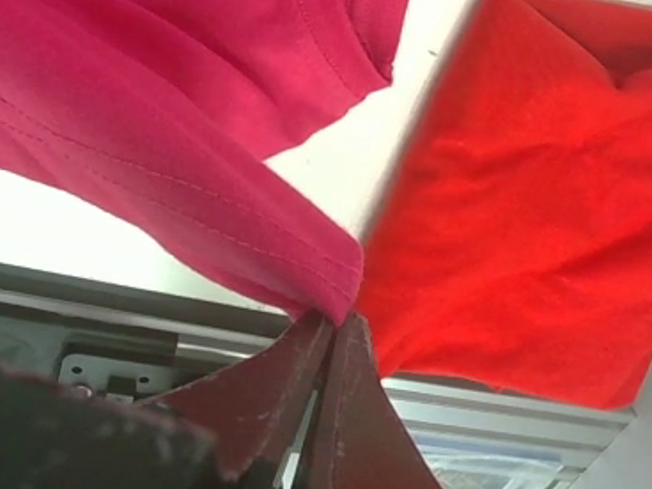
depth of point (491,481)
In mm, please. Number only.
615
Check which of point (87,326) and point (376,48) is farther from the camera.
point (87,326)
Pick the farther one: point (25,337) or point (473,39).
point (25,337)
In this picture, how far from the camera is point (638,135)? In mm, please. Number only.
359
Is the camera more than 620 millimeters away from point (472,71)? (Y/N)
N.
